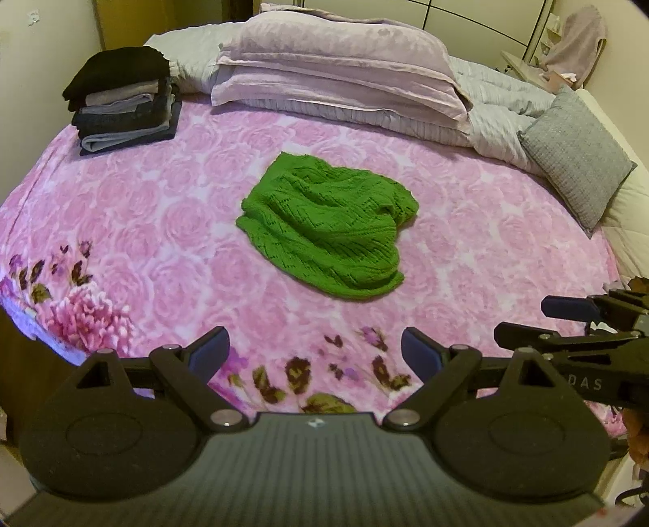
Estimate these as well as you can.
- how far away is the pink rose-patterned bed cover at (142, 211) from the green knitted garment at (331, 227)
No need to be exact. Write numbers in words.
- Forty-one centimetres
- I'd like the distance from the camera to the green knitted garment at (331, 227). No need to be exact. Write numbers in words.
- Fifty-two centimetres
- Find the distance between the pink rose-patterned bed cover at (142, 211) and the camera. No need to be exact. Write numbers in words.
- Fifty-eight centimetres
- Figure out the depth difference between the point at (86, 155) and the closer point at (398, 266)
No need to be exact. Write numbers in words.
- Ten centimetres
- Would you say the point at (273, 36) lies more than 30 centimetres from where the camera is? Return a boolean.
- True
